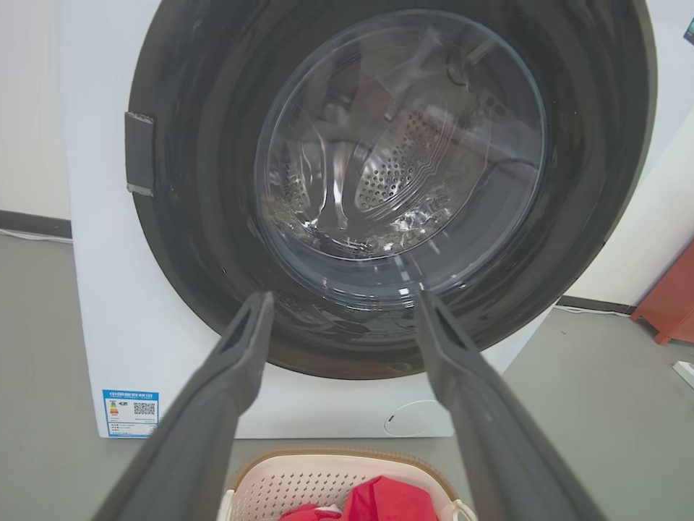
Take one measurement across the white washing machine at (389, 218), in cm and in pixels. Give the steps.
Actual size ≈ 52.9 cm
Edges: (72, 218), (617, 218)
Apparent size = 617 − 72 = 545 px
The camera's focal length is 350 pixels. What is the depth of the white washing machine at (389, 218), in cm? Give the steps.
Depth = focal length × actual size / apparent size = 350 × 52.9 / 545 = 34.0 cm
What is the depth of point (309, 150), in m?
0.333
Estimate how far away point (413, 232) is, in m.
0.421
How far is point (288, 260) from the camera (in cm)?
37.0
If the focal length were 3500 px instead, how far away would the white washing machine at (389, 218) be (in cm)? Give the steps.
Depth = focal length × actual size / apparent size = 3500 × 52.9 / 545 = 339.7 cm
